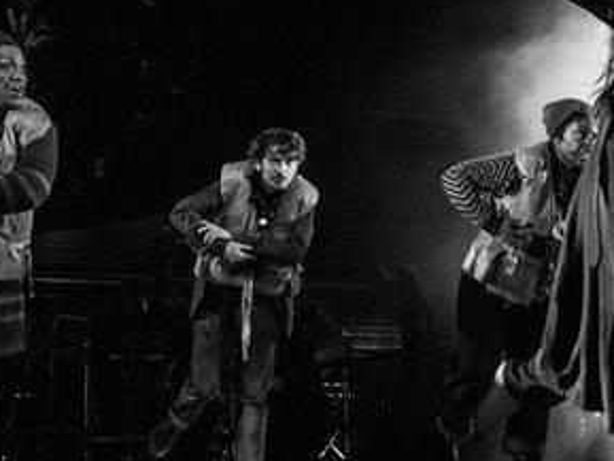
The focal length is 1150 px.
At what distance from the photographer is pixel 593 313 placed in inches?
131

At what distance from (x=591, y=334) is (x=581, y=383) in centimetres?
15

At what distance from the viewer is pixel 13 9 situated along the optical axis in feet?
17.3

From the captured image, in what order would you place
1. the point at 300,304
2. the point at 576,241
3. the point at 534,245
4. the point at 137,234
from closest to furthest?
the point at 576,241 → the point at 534,245 → the point at 300,304 → the point at 137,234

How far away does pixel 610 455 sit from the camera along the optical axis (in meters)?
7.59

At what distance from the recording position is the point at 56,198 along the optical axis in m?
5.31

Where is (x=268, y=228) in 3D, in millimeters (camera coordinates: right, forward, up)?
(-175, 5250, 10)

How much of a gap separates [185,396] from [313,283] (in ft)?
17.6

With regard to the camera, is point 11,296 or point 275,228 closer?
point 11,296

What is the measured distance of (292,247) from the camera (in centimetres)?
518

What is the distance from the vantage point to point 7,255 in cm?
386

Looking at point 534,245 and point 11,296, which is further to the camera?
point 534,245

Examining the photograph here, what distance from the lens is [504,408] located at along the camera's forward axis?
8.16 meters

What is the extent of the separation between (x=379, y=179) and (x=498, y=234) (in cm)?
621

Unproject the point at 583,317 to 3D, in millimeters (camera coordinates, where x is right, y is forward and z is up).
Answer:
(812, 3357, -256)

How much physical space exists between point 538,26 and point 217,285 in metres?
4.55

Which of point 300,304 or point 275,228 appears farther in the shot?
point 300,304

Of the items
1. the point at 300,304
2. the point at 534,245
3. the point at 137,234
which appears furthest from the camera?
the point at 137,234

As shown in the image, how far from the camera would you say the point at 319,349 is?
976 cm

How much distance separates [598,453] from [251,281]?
138 inches

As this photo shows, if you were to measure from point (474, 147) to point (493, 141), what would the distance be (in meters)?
0.84

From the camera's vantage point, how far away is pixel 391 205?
11269mm

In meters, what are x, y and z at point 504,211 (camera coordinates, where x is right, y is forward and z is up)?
(0.93, 5.40, 0.09)
